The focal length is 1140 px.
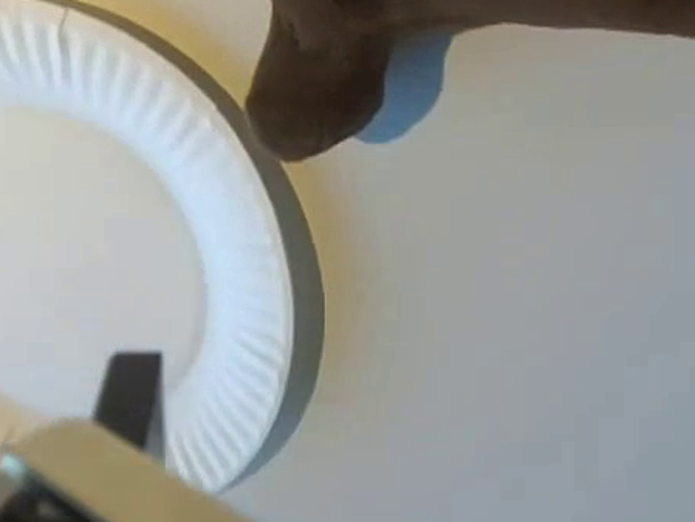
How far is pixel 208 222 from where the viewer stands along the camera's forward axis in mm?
413

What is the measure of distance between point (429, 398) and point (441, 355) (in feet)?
0.07

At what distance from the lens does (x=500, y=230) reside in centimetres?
38.5

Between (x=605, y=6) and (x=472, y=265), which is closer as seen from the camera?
(x=605, y=6)

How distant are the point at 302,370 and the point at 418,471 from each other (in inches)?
2.43

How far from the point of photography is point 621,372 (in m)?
0.40

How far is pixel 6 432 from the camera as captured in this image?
49.6 cm

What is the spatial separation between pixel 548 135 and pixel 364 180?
0.07m

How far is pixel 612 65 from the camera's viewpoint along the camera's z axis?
347 millimetres

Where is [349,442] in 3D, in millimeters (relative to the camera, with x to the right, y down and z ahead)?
(0, 71, 451)

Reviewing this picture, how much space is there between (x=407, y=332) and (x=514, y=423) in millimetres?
51

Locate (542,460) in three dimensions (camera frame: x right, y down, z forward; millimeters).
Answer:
(71, 73, 426)

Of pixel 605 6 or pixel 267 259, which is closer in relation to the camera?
pixel 605 6

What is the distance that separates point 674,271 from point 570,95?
0.223 ft

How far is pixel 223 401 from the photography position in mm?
444

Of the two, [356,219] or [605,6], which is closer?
[605,6]

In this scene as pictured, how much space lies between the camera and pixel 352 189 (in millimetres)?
395

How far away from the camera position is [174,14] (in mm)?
383

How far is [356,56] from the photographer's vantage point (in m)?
0.32

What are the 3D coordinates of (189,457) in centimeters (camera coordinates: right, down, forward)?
(-6.5, 8.0, 46.0)

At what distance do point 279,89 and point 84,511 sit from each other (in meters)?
0.24
